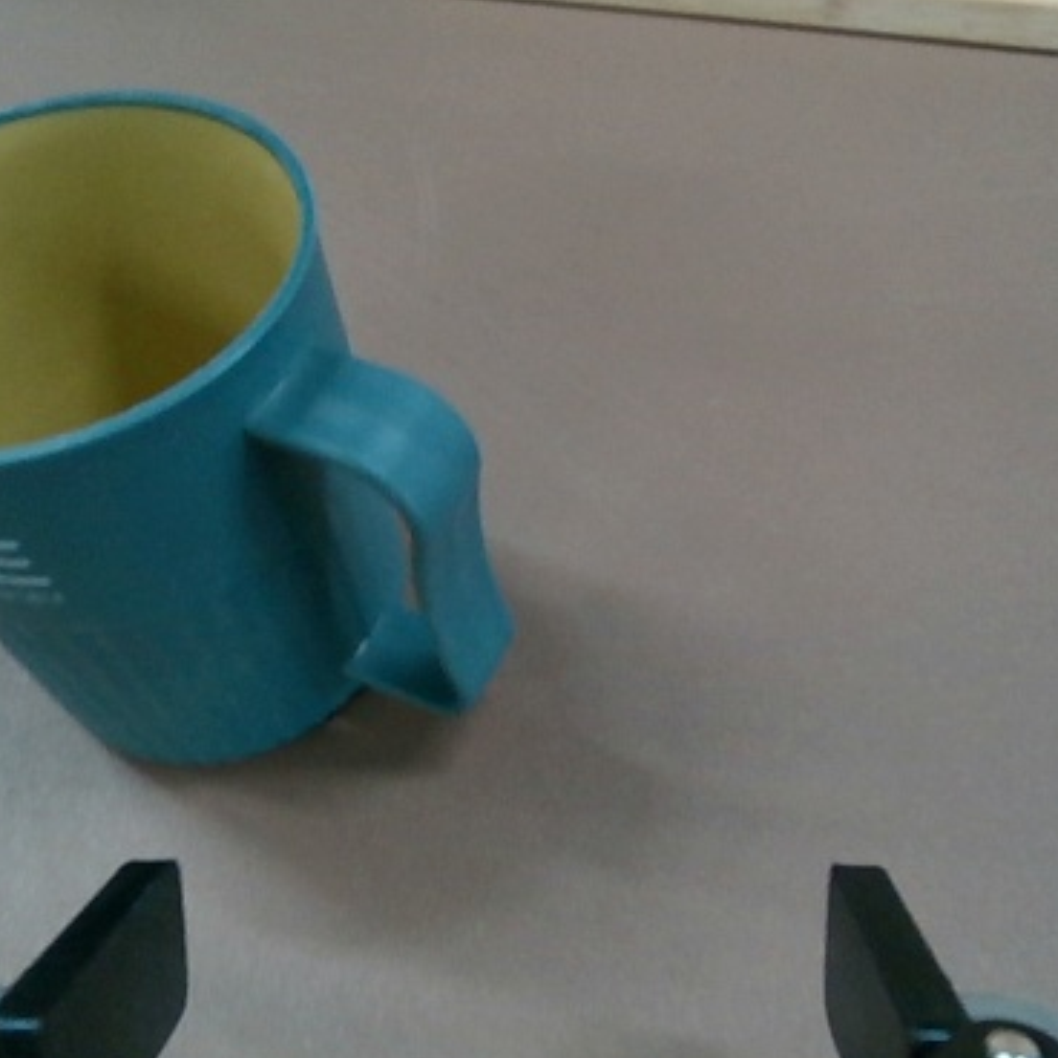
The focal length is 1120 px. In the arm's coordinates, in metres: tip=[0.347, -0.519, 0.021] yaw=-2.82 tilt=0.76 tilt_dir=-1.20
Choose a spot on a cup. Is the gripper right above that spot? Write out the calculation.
Cup: at (58, 340)
Where the gripper would land: (525, 990)
Offset right in the image: about -0.086 m
Offset up in the image: about 0.106 m
Image right, in the arm's axes = (cos(yaw), sin(yaw)) = (cos(-2.82), sin(-2.82)) = (-0.949, -0.316)
Image up, in the arm's axes = (-sin(yaw), cos(yaw)) = (0.316, -0.949)
Move = offset right * image right + offset up * image up = -0.086 * (-0.949, -0.316) + 0.106 * (0.316, -0.949) = (0.115, -0.073) m
New position = tip + move = (0.347, -0.519) + (0.115, -0.073) = (0.462, -0.592) m
Length of the move = sqrt(0.115^2 + (-0.073)^2) = 0.136 m
Lined up (within 0.02 m)? 0.136 >= 0.02, so no
